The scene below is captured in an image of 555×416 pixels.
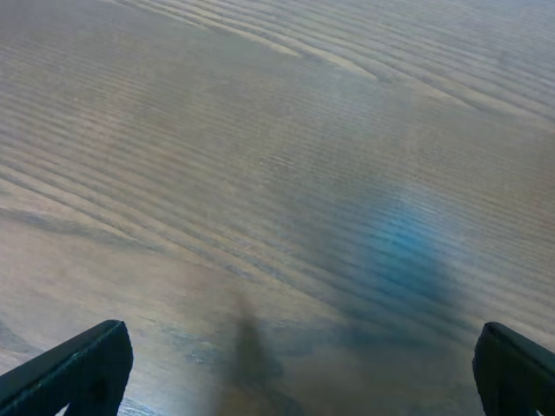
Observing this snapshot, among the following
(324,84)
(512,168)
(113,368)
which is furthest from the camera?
(324,84)

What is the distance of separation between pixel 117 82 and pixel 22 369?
0.773 feet

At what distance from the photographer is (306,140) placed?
0.24m

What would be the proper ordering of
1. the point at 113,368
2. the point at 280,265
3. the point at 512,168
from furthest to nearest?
the point at 512,168
the point at 280,265
the point at 113,368

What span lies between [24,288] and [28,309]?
0.037 feet

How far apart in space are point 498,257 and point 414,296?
0.195 ft

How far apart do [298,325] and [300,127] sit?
13.0 centimetres

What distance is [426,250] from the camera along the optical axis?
0.684 ft

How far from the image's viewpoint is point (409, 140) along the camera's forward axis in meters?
0.25

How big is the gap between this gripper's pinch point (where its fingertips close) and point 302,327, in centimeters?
9.3

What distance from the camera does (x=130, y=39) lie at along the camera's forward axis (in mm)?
289

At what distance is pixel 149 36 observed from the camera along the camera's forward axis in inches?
11.51

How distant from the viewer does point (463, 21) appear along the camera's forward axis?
1.072 feet

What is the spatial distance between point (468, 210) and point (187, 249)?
0.548 feet

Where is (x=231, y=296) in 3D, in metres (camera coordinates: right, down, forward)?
(-0.023, 0.045, 0.191)

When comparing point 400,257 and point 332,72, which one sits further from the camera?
point 332,72

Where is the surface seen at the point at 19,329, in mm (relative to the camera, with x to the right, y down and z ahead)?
(-120, 57, 180)

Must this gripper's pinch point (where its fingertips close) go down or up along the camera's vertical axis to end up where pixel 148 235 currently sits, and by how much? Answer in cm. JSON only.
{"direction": "up", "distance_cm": 1.9}

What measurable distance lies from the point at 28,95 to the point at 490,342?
0.29 metres

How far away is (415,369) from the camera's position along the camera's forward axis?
0.18m

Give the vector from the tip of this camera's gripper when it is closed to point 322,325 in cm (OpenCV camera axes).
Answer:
(1.7, 2.4, 9.0)

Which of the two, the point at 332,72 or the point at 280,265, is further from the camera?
the point at 332,72

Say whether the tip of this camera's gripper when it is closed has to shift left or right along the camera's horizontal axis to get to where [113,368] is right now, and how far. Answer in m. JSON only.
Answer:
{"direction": "left", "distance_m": 0.044}

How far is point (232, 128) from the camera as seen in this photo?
248 mm

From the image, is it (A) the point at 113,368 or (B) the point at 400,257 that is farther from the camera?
(B) the point at 400,257

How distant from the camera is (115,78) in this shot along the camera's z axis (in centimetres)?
26.7

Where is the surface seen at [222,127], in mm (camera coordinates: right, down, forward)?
(-36, -53, 248)
